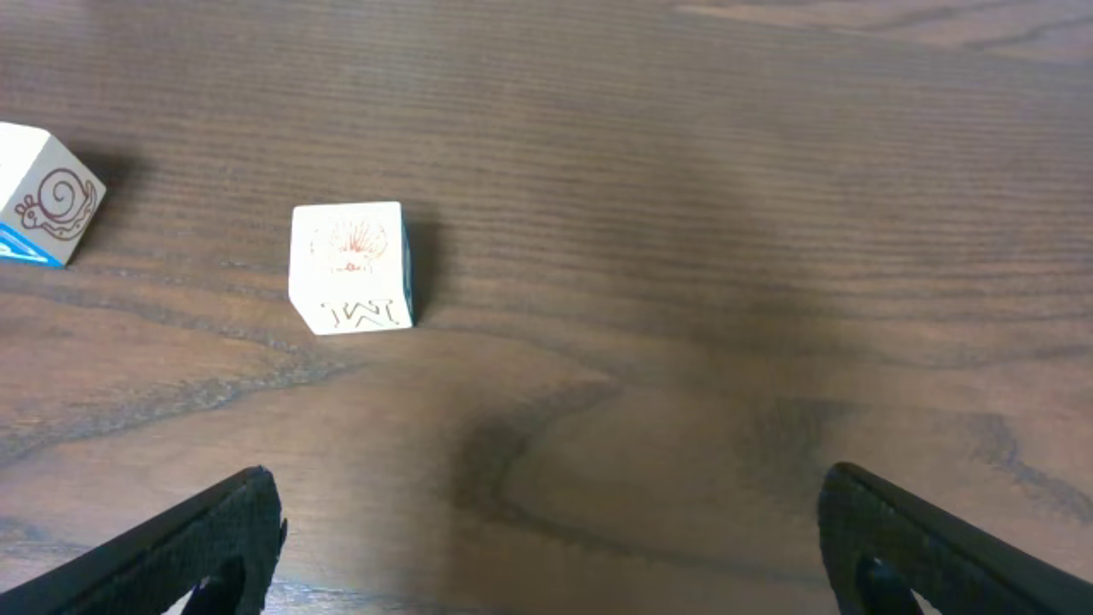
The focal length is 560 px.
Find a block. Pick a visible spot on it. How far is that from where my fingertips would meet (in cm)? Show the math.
Where the fingertips would meet: pixel (540, 508), depth ≈ 9.5 cm
Block: pixel (52, 190), depth ≈ 16.0 cm
Forward = object depth - fingertip depth = 16.0 - 9.5 = 6.5 cm
Right of the fingertips ≈ -14.2 cm
Down from the fingertips ≈ -6.8 cm
Straight-line distance = sqrt(forward^2 + right^2 + down^2) = sqrt(6.5^2 + (-14.2)^2 + (-6.8)^2) = 17.0 cm
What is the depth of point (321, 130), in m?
0.20
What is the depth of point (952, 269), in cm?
20.8
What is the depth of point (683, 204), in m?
0.21
